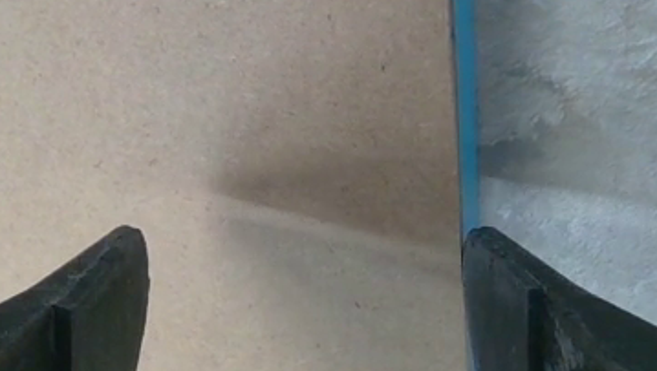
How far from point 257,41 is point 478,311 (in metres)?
0.065

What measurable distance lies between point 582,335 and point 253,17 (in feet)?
0.291

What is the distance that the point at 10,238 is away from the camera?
19.7 centimetres

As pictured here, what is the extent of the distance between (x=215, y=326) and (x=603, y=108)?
3.85 inches

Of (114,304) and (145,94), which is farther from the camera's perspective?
(145,94)

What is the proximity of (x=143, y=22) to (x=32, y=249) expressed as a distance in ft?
0.231

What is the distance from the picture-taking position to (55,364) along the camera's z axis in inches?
3.75

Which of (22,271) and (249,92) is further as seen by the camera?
(22,271)

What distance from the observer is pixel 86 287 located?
109 mm

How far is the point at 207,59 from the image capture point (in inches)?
6.23

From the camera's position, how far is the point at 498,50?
15.8cm

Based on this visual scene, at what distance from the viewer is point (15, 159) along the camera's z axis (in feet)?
0.608

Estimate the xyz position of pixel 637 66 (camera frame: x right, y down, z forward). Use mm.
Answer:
(59, -23, 152)

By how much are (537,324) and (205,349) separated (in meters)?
0.106

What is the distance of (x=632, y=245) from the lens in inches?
6.55

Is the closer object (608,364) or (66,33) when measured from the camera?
(608,364)

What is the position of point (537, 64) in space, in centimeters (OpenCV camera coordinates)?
(4.1, -2.4, 15.7)

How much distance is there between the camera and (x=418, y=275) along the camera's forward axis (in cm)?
16.1

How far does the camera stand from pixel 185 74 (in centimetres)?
16.1

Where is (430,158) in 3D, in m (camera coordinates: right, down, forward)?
(0.019, -0.005, 0.150)

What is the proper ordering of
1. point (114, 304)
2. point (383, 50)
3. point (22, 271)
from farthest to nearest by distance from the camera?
point (22, 271)
point (383, 50)
point (114, 304)

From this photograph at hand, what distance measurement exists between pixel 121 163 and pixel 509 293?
0.095 m

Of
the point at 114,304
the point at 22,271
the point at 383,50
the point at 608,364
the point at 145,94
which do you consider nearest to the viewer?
the point at 608,364
